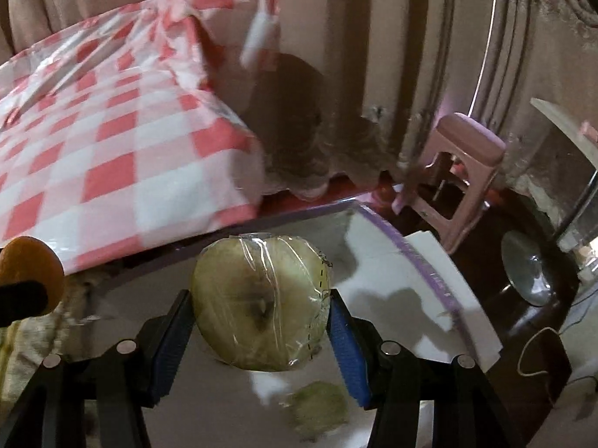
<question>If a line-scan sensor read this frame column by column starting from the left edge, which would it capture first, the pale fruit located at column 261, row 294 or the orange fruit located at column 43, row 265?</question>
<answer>The orange fruit.</answer>
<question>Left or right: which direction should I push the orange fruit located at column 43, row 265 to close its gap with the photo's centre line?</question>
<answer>Right.</answer>
